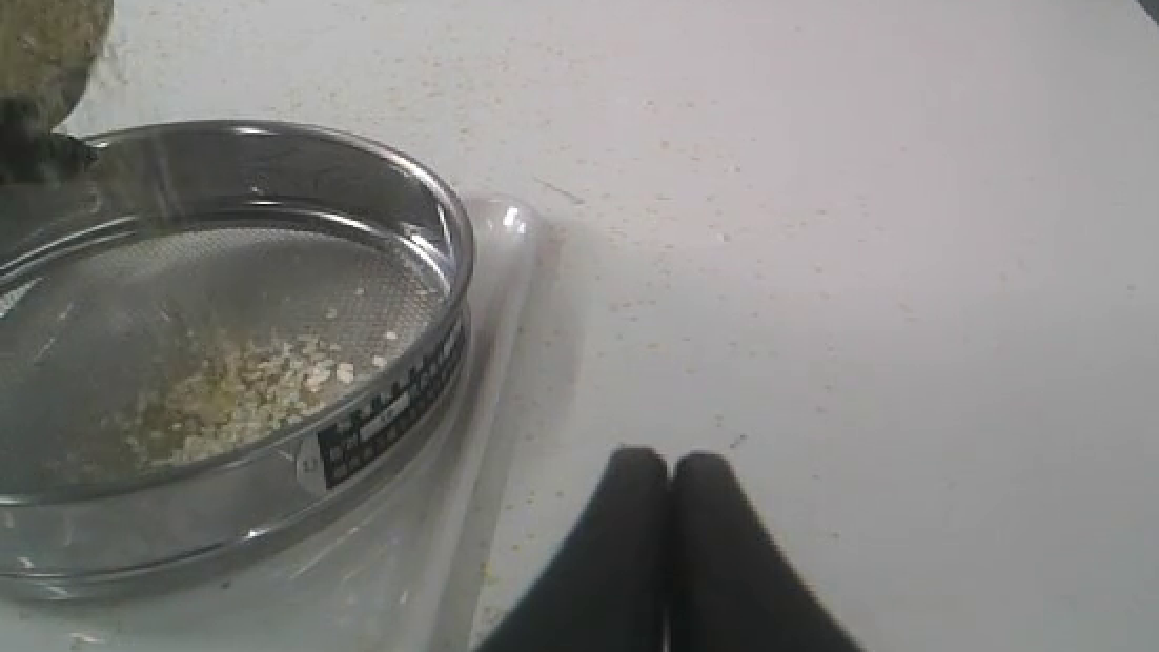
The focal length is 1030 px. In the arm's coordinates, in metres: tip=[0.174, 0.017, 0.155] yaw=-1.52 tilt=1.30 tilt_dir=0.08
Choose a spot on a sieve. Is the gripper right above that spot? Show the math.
Sieve: pixel (402, 398)
Going straight down, the gripper lands: below the picture
Offset right in the picture ≈ -0.097 m
Offset up in the picture ≈ 0.169 m
Picture right, in the arm's axes = (cos(yaw), sin(yaw)) = (cos(-1.52), sin(-1.52)) = (0.051, -0.999)
Picture up, in the arm's axes = (-sin(yaw), cos(yaw)) = (0.999, 0.051)
Move = offset right × picture right + offset up × picture up = -0.097 × (0.051, -0.999) + 0.169 × (0.999, 0.051) = (0.164, 0.106) m
Goal = tip + move = (0.174, 0.017) + (0.164, 0.106) = (0.338, 0.123) m
Distance to move = √(0.164² + 0.106²) = 0.195 m
Lined up (within 0.02 m)? 0.195 ≥ 0.02, so no
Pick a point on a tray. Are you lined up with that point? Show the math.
Tray: pixel (446, 514)
Going straight down, the gripper lands: below the picture
Offset right in the picture ≈ -0.085 m
Offset up in the picture ≈ 0.146 m
Picture right, in the arm's axes = (cos(yaw), sin(yaw)) = (cos(-1.52), sin(-1.52)) = (0.051, -0.999)
Picture up, in the arm's axes = (-sin(yaw), cos(yaw)) = (0.999, 0.051)
Move = offset right × picture right + offset up × picture up = -0.085 × (0.051, -0.999) + 0.146 × (0.999, 0.051) = (0.142, 0.092) m
Goal = tip + move = (0.174, 0.017) + (0.142, 0.092) = (0.316, 0.109) m
Distance to move = √(0.142² + 0.092²) = 0.169 m
Lined up (within 0.02 m)? 0.169 ≥ 0.02, so no
